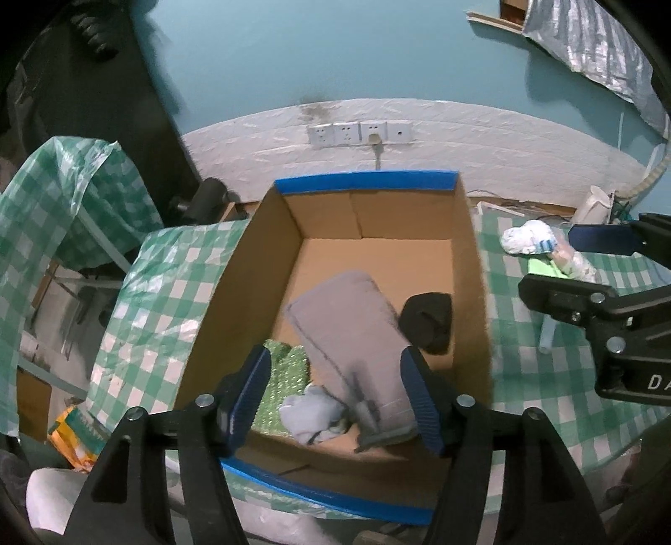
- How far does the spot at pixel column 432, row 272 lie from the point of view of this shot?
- 303 mm
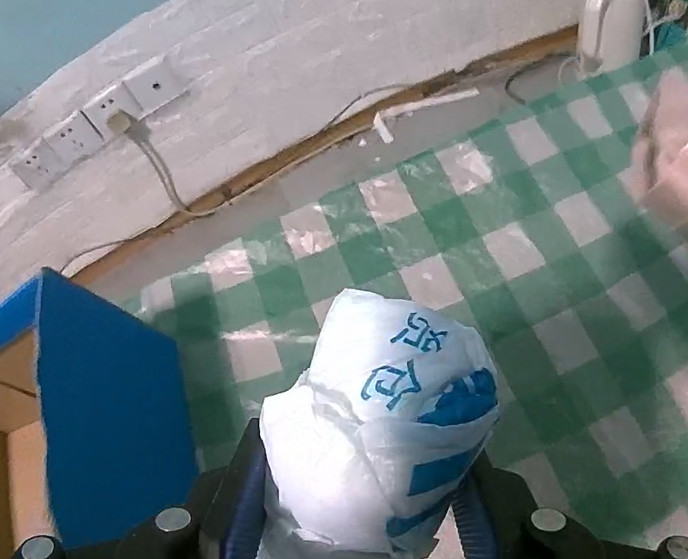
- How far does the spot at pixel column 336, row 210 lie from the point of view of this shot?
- 321 mm
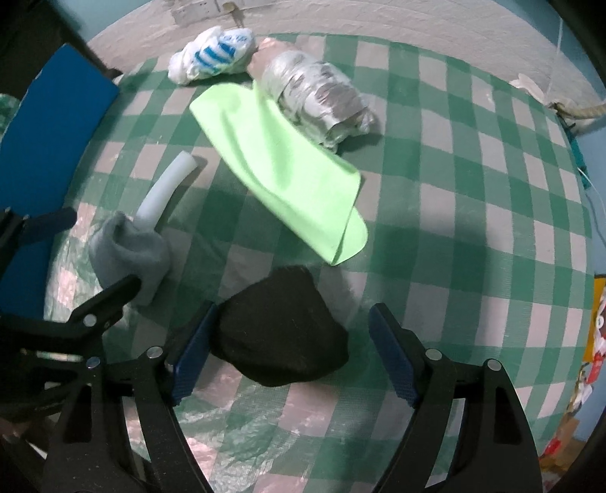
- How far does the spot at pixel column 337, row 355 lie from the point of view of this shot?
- 104 mm
